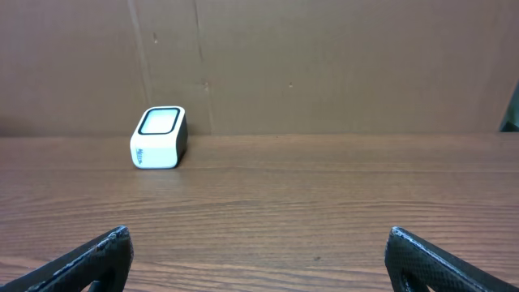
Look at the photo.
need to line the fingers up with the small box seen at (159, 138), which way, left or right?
Left, I think.
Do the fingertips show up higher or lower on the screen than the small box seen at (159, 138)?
In the picture, the fingertips appear lower than the small box seen at (159, 138).
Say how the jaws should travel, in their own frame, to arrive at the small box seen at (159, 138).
It's 7.4 inches to the left, 4.9 inches down and 15.1 inches forward.
